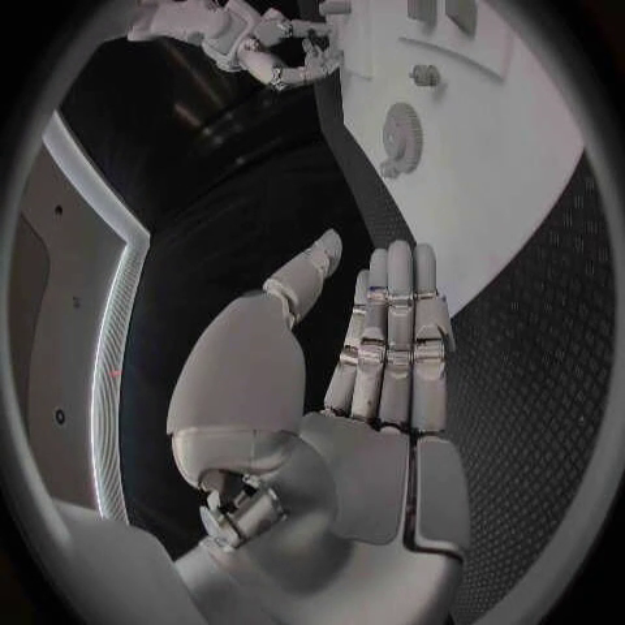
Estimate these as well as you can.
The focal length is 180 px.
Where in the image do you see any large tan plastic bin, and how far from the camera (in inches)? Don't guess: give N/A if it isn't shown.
N/A
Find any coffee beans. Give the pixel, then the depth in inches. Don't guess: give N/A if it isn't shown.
N/A
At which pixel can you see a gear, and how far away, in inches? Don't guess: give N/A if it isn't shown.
[401, 130], 5 inches
